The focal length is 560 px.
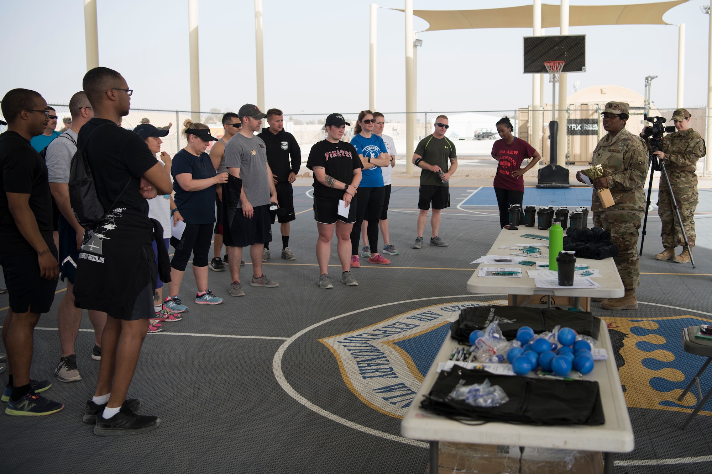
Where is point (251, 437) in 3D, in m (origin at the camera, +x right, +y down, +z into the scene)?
(-0.59, 1.14, 3.18)

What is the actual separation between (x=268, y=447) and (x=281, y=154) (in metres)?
5.19

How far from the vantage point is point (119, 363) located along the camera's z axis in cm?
317

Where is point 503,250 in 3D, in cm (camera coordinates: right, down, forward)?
(114, 10, 433)

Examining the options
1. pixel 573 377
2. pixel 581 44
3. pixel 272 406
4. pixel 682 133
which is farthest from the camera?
pixel 581 44

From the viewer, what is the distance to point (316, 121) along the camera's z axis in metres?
62.1

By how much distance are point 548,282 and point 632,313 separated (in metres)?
2.45

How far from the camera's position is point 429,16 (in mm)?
29984

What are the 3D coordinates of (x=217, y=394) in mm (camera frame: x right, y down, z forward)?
(-927, 1057, 3760)

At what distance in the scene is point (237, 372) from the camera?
4.12m

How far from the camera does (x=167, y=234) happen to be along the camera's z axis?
5461 mm

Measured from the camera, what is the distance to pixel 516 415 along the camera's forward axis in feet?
6.23

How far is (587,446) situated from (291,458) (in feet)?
5.40

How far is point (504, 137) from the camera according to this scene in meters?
7.79

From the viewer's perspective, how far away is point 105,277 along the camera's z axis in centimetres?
306

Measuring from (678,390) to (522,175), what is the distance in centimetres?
441

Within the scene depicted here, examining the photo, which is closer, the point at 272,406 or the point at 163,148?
the point at 272,406

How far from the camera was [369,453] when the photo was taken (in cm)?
298

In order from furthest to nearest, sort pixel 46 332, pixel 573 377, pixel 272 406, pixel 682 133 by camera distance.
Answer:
pixel 682 133 → pixel 46 332 → pixel 272 406 → pixel 573 377

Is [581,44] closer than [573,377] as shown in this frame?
No

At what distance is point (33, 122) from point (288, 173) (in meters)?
4.38

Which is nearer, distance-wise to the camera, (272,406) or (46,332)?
(272,406)

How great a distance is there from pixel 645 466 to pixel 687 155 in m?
5.58
